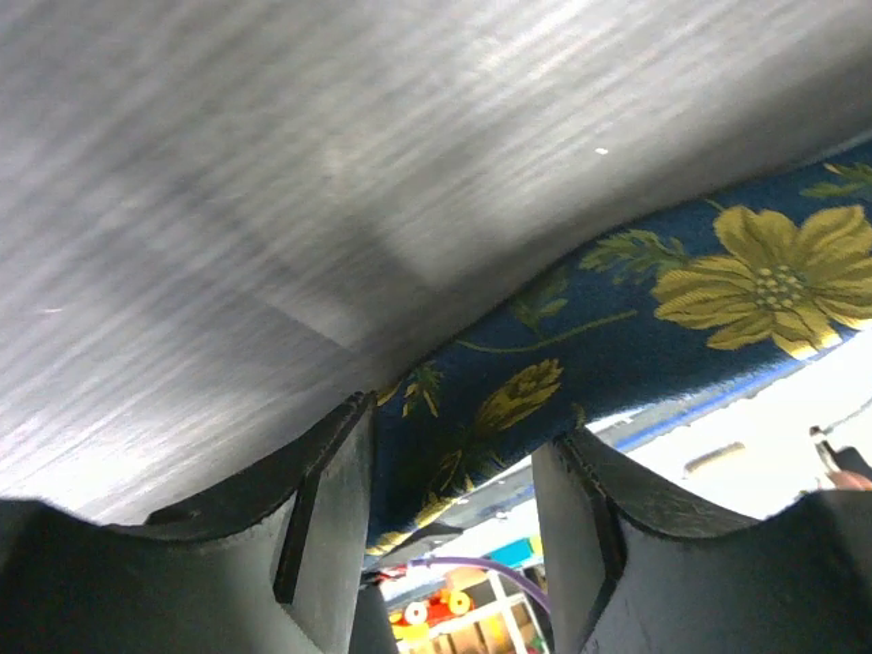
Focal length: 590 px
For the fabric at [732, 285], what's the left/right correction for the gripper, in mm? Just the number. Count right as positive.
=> 60
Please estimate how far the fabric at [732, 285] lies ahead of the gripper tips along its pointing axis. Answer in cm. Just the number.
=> 0.6
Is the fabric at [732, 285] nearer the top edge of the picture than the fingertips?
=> yes
